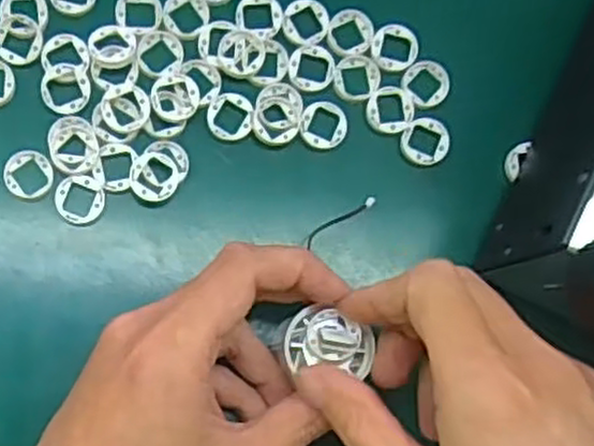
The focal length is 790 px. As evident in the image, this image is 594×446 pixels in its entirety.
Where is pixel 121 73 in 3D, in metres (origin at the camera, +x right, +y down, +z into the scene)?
(-0.080, -0.068, 0.360)

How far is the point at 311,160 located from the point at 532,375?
154 mm

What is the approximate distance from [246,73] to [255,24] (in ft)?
0.081

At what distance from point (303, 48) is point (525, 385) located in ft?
0.638

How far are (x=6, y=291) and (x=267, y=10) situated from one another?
17.6 centimetres

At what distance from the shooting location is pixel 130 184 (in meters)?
0.348

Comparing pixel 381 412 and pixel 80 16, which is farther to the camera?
pixel 80 16

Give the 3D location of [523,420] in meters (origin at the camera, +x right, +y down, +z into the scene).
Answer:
(0.067, 0.060, 0.246)

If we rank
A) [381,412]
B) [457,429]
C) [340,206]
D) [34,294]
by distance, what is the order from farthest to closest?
1. [340,206]
2. [34,294]
3. [381,412]
4. [457,429]

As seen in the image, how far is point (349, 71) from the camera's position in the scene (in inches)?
15.18

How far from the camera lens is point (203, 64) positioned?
37.0cm

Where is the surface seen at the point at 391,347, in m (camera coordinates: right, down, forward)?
(0.037, 0.050, 0.321)

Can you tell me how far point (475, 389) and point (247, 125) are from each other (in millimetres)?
169

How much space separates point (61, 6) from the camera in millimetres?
361

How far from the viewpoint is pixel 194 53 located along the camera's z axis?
0.371 m

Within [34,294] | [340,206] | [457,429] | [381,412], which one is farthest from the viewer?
[340,206]

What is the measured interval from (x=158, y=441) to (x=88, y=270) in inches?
4.06

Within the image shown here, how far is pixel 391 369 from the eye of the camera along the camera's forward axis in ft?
1.048

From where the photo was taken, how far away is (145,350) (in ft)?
0.879

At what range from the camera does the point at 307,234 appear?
36.5 centimetres

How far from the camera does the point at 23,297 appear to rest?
33.5cm

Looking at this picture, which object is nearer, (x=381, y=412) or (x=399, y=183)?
(x=381, y=412)
